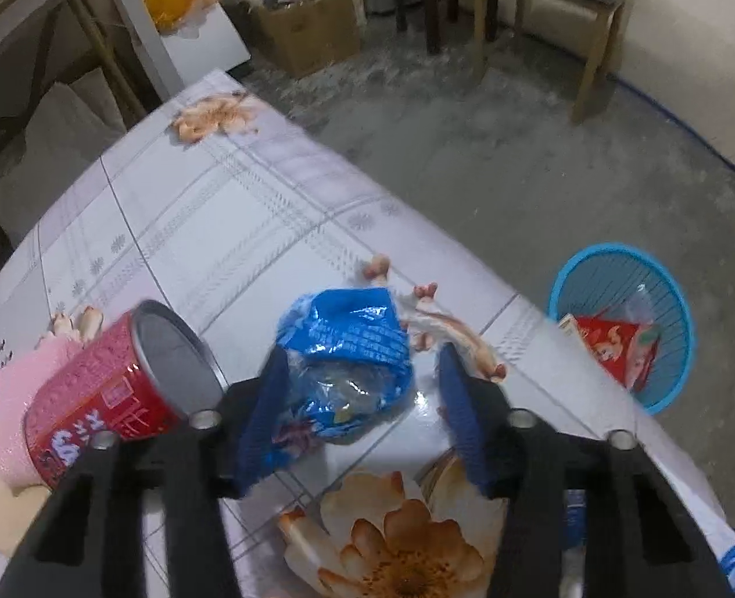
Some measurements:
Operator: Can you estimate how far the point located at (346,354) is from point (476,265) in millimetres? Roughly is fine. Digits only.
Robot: 115
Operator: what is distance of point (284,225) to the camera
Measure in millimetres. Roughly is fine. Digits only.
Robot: 184
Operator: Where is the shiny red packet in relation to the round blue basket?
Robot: The shiny red packet is inside the round blue basket.
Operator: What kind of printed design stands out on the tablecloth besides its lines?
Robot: large flowers
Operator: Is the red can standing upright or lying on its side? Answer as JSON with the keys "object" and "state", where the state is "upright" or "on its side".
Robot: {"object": "red can", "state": "on its side"}
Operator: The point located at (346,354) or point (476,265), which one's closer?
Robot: point located at (346,354)
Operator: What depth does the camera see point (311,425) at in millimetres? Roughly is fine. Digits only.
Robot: 116
